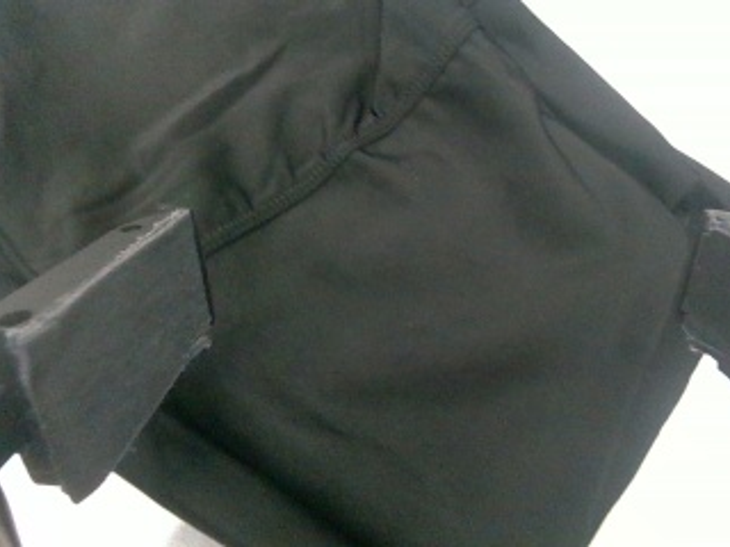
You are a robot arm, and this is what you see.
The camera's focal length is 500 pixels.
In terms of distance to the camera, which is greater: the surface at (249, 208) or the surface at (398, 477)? surface at (249, 208)
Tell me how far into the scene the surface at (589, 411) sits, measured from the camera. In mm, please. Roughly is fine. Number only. 123
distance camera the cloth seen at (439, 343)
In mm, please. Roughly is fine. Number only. 123
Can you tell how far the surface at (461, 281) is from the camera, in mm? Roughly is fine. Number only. 134
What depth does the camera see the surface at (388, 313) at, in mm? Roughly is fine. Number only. 127
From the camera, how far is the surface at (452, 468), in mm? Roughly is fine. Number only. 113
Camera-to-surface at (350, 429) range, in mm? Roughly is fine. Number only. 112
